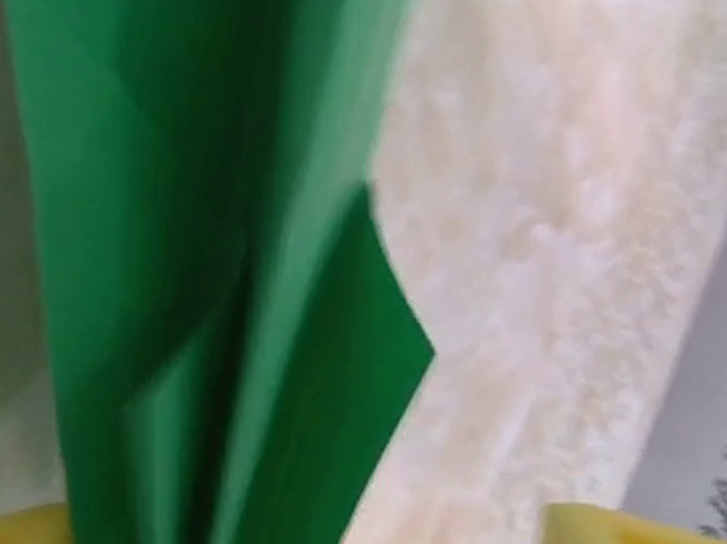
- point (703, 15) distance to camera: 351 mm
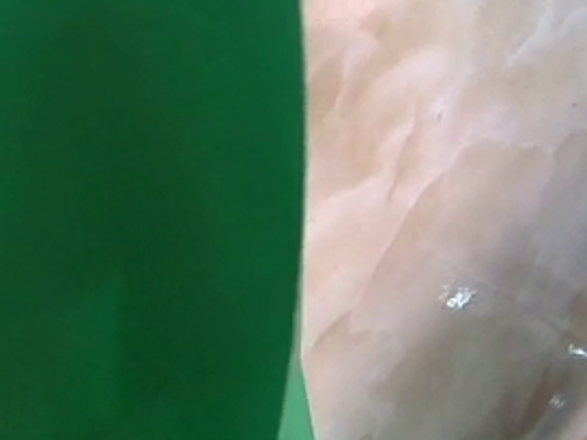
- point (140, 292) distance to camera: 87 mm
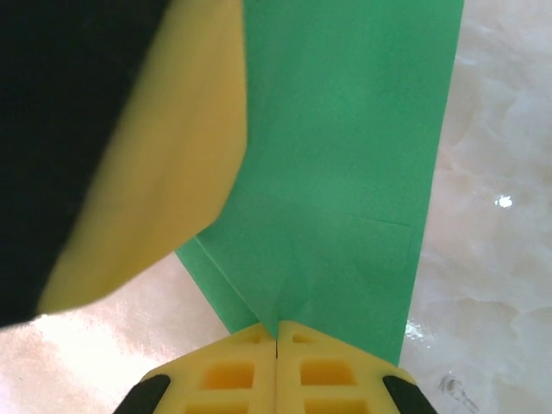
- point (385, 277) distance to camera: 104 mm
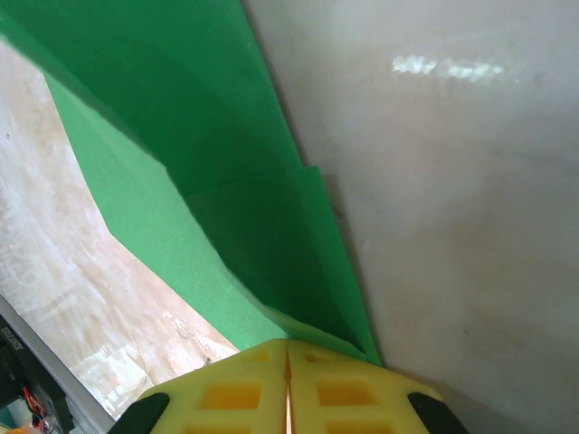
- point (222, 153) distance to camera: 77 mm
